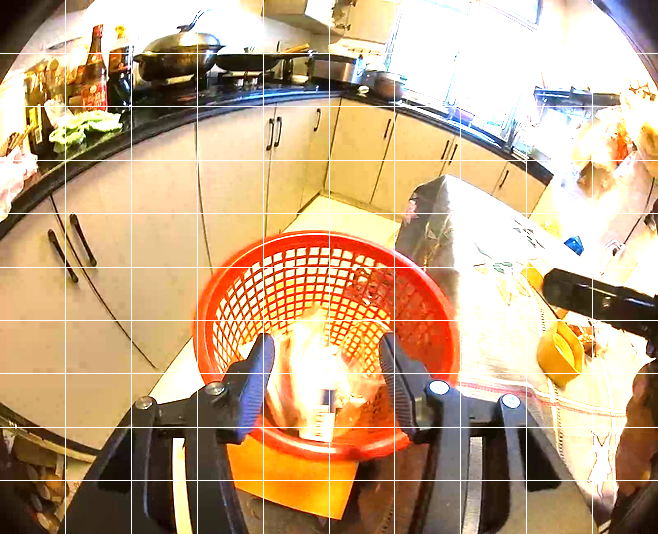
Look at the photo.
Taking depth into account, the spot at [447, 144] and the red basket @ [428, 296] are 143 cm apart.
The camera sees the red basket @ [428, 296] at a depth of 22 cm.
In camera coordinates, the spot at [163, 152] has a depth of 43 cm.
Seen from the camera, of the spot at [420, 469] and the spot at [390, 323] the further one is the spot at [390, 323].
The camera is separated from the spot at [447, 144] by 124 cm.
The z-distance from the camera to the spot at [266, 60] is 77 cm.
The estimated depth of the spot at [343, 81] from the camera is 119 cm.
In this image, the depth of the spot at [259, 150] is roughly 81 cm.
